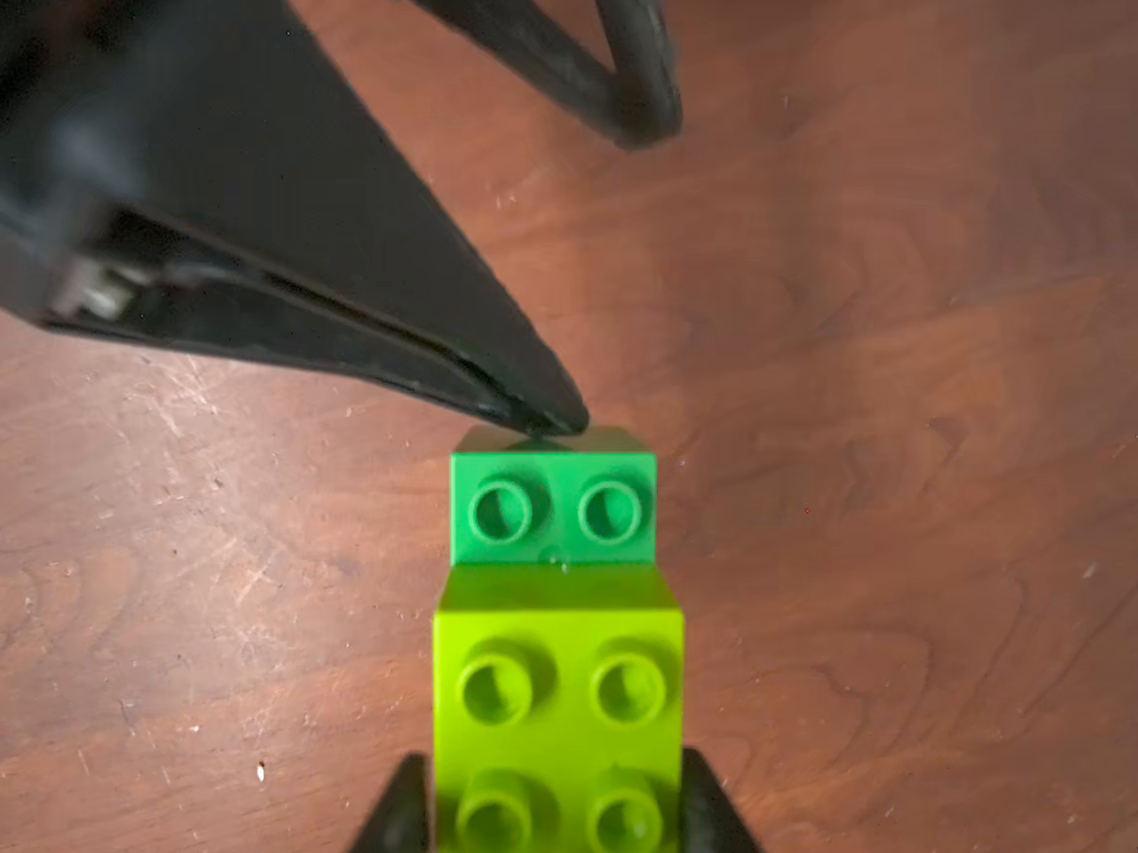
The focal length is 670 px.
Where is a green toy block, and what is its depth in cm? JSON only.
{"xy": [545, 501], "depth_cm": 10.2}
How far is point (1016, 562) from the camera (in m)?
0.250
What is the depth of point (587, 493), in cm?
10.0
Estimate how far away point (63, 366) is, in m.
0.227
